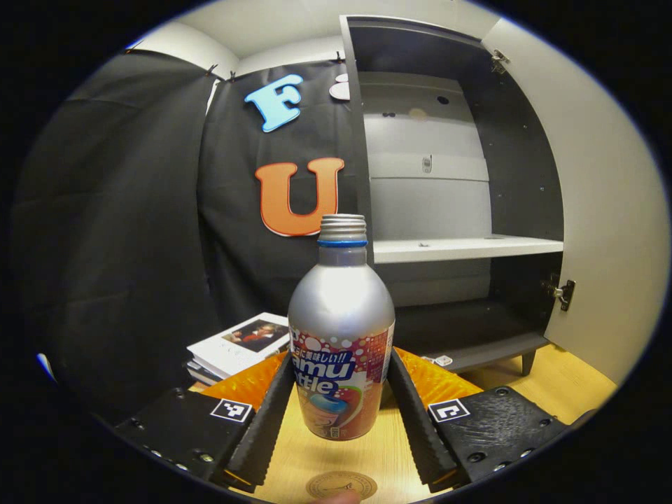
- Report the depth value at the spot at 425,120. Round it.
- around 47 centimetres
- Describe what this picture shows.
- A gripper holds a metal bottle above a wooden surface, with an open cabinet, some books and a black curtain with large letters behind it.
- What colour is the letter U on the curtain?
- Orange
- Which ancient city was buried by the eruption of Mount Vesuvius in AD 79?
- The Roman city of Pompeii was buried by that eruption.
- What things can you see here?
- Bottle, gripper, books, cabinet, curtain, wall letters
- I want to know how far the spot at 507,319 is from the camera. Round it.
- around 35 centimetres
- Estimate how far the bottle at pixel 341,328 lies from the spot at 299,91 in the physical scene. Round it.
- around 100 centimetres
- What's the depth of the bottle at pixel 341,328 in this frame? Round it.
- around 9 centimetres
